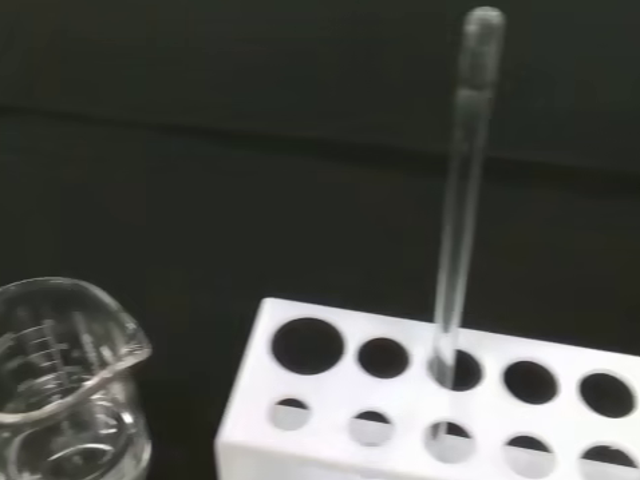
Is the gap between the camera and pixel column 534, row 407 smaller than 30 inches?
yes

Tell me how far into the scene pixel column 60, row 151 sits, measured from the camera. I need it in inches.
approx. 21 inches

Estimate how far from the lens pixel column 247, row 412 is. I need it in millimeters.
approx. 301 millimeters

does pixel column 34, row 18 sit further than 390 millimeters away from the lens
yes

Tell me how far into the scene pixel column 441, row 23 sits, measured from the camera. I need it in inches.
approx. 26 inches

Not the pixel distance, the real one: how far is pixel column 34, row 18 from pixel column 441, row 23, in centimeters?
approx. 32 centimeters

